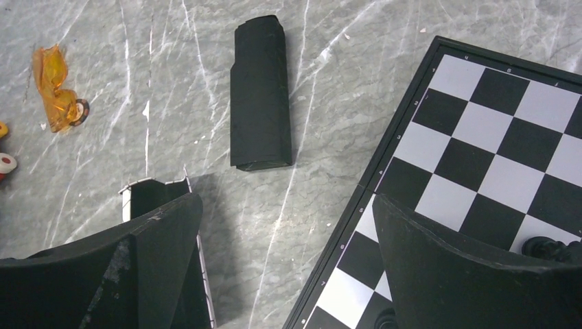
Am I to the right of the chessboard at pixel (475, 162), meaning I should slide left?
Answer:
No
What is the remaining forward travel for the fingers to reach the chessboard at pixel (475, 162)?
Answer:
Roughly 2.9 in
